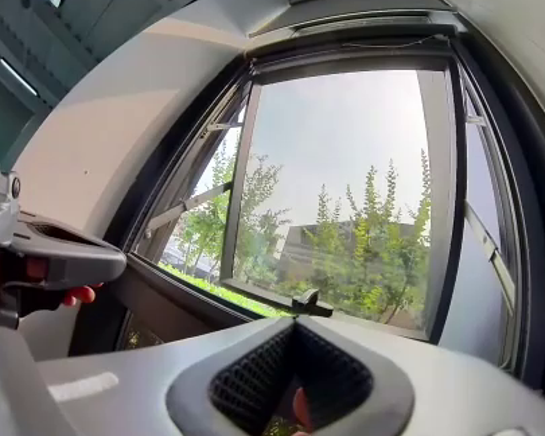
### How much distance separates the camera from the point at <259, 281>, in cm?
67.4 cm

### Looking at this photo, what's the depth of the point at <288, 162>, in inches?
25.2 in

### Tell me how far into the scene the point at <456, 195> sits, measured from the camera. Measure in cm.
36.7 cm

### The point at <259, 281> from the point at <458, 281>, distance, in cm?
57.4 cm

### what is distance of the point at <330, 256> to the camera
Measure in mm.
562 mm

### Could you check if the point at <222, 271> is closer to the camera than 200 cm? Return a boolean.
true

